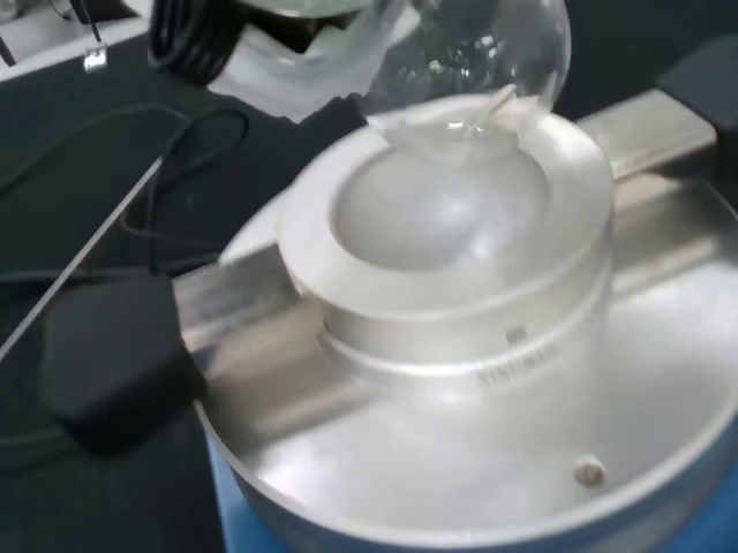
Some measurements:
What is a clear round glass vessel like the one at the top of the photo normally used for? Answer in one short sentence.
It is normally used to hold, heat or mix liquids in a laboratory.
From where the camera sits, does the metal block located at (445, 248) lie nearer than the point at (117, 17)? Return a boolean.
true
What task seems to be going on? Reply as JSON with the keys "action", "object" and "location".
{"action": "placing or lifting", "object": "round glass flask", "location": "bowl-shaped hollow in a metal holder"}
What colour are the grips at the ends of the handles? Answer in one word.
Black
